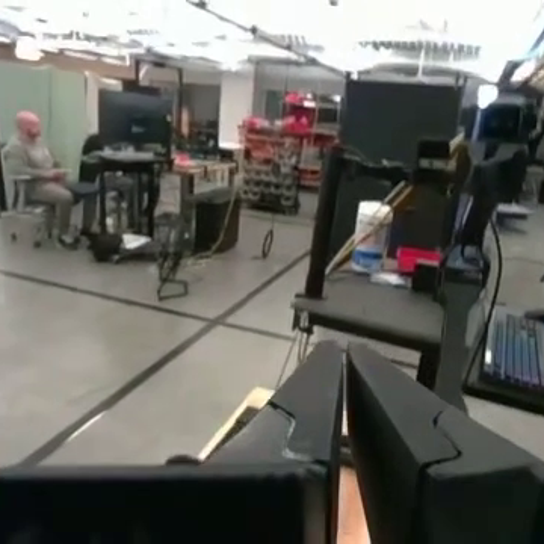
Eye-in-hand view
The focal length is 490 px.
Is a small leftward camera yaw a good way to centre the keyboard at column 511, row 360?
no
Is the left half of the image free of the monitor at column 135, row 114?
no
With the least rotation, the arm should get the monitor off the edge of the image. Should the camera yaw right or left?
right
